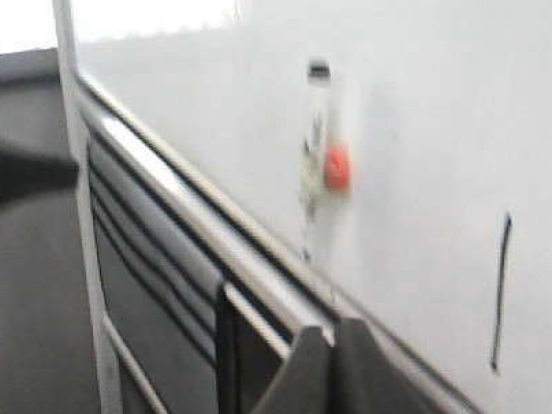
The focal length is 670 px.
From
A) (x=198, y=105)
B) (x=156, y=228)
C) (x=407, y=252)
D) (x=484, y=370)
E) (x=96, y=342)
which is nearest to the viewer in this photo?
(x=484, y=370)

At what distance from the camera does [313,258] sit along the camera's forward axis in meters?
0.51

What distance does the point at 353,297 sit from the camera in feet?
1.56

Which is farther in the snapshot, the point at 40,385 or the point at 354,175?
the point at 40,385

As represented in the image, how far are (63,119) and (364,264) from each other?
2.221 ft

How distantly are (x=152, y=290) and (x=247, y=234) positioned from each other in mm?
294

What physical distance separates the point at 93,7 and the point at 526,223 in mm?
645

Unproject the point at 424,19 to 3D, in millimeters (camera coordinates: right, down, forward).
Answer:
(78, -99, 348)

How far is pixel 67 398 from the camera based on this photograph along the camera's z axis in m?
1.23

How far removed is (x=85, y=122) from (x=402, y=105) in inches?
26.66

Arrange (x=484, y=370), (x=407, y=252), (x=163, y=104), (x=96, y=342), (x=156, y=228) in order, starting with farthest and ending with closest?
(x=96, y=342) > (x=156, y=228) > (x=163, y=104) > (x=407, y=252) > (x=484, y=370)

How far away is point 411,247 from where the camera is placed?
0.40 meters

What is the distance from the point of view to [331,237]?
478mm

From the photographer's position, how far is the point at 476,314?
36.6 centimetres

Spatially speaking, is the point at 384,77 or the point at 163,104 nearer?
the point at 384,77

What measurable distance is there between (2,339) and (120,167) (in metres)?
0.42

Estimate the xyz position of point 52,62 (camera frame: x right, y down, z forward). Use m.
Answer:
(-0.306, -0.200, 0.955)

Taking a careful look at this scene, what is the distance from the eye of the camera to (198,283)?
28.42 inches

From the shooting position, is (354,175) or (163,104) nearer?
(354,175)

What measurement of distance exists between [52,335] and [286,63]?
32.78 inches

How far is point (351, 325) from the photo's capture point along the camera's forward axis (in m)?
0.11

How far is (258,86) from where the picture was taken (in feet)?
1.70

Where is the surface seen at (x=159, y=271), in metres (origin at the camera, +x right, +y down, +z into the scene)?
(-0.138, 0.076, 0.817)
